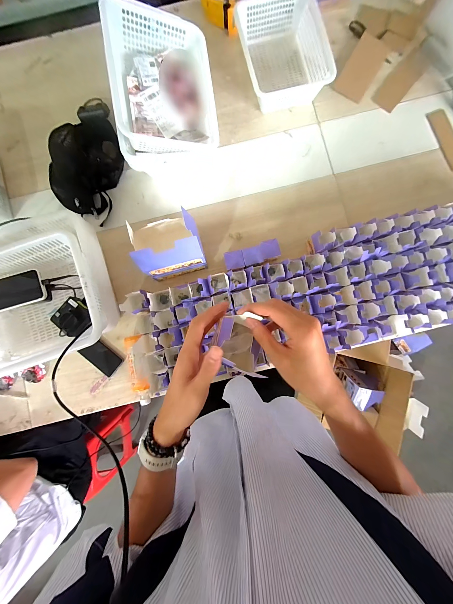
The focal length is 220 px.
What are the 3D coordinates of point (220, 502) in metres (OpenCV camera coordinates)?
(-0.008, 0.261, 0.290)

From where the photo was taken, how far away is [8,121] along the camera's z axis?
0.861 meters

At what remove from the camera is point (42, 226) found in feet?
2.080

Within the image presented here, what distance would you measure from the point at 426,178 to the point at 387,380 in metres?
0.910

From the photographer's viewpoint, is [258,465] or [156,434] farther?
[258,465]

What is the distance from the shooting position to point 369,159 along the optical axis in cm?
78.5

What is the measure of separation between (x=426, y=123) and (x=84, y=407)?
61.31 inches

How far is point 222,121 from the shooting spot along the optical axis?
79.8 centimetres

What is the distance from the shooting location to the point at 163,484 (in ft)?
0.978

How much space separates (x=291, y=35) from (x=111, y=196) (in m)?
0.906

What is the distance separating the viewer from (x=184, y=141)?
637mm

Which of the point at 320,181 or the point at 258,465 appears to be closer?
the point at 258,465

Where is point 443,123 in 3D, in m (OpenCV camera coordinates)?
(0.781, -0.643, 0.803)

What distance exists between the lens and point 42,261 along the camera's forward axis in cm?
55.8

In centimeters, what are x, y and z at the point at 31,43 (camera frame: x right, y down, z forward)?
(-75.5, -100.1, 86.1)

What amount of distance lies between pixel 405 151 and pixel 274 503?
1094 mm

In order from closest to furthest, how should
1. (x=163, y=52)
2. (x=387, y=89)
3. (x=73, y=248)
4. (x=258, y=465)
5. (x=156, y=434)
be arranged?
(x=156, y=434)
(x=258, y=465)
(x=73, y=248)
(x=163, y=52)
(x=387, y=89)

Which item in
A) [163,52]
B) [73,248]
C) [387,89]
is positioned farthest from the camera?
[387,89]

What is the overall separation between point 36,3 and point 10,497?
2.109m

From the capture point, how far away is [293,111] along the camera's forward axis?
0.812m

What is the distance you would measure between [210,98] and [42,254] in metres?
0.628

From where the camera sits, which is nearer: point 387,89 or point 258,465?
point 258,465

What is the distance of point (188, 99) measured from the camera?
645 millimetres
